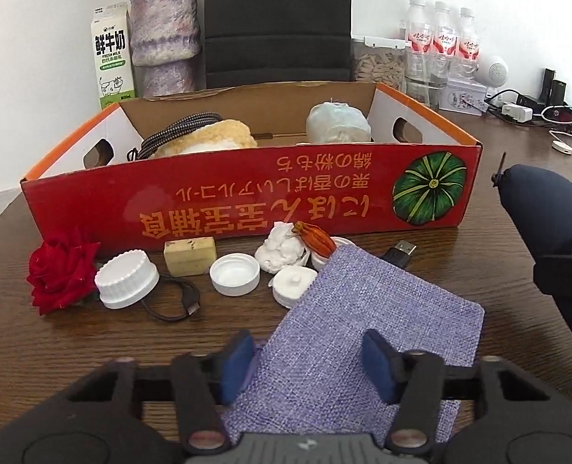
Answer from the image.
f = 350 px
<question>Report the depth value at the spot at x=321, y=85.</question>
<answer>Looks like 391 mm.</answer>
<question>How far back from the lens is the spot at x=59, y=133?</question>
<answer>The depth is 688 mm.</answer>
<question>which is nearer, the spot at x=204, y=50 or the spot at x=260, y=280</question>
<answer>That's the spot at x=260, y=280.</answer>
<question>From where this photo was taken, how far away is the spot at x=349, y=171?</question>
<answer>Its depth is about 211 mm.</answer>
